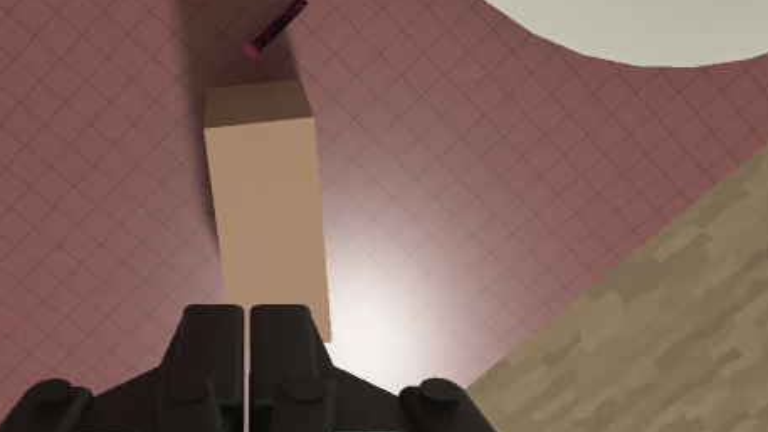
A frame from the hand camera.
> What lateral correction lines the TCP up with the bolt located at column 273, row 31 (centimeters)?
1.0 centimeters to the right
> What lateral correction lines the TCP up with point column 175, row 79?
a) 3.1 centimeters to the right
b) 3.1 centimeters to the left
b
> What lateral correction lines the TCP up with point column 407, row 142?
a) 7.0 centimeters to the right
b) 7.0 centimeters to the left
a
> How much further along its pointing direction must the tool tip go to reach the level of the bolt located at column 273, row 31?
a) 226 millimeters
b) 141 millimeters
a
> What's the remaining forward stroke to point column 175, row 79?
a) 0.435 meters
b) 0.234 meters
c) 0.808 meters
b
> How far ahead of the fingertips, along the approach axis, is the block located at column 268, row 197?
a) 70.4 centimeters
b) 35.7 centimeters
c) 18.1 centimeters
c
